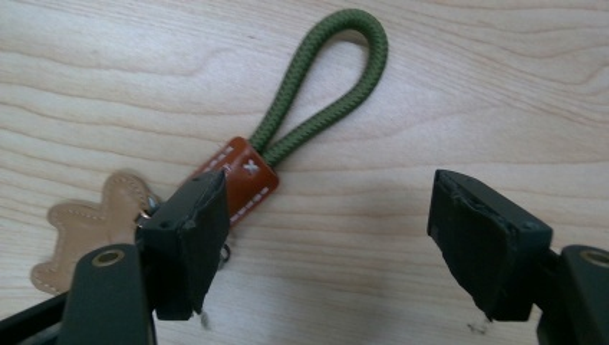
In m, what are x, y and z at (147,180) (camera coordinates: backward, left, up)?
(-0.123, 0.062, -0.003)

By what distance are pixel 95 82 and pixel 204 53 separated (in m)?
0.044

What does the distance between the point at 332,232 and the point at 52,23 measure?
0.441ft

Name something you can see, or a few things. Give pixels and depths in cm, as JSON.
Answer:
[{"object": "green-loop keychain", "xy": [316, 92], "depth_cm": 12.2}]

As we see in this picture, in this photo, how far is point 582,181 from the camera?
0.414 ft

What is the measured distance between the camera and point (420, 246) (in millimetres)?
126

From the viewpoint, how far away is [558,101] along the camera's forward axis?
0.407 ft

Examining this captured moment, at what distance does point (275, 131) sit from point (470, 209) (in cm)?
6.9

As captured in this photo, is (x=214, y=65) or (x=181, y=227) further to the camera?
(x=214, y=65)

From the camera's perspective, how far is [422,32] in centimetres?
12.1

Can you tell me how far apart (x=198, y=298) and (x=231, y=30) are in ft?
0.316

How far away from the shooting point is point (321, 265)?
12.6 centimetres

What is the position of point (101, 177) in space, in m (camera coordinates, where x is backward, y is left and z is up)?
(-0.122, 0.080, -0.002)

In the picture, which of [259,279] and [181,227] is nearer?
[181,227]

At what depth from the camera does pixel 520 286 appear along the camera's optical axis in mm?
67

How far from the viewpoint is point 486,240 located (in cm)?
7.2

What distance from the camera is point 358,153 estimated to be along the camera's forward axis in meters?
0.123
